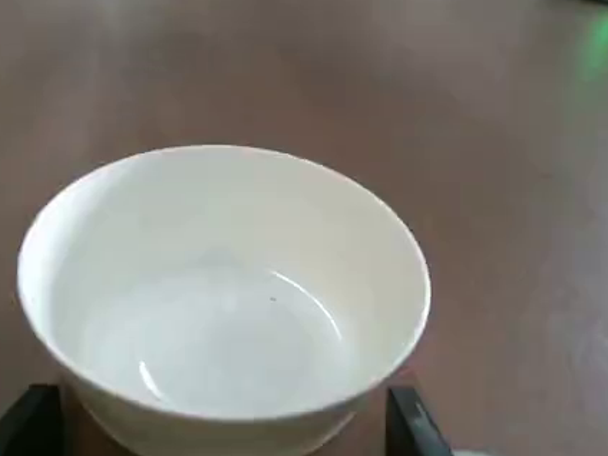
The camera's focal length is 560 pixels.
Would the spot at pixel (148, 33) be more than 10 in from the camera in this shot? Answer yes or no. Yes
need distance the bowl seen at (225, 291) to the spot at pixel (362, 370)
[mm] 56 mm
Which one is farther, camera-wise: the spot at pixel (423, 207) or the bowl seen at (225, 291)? The spot at pixel (423, 207)
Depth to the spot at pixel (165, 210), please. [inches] 7.5 in
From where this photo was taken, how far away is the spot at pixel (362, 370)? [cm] 17.2 cm
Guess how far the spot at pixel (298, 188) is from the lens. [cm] 19.7 cm
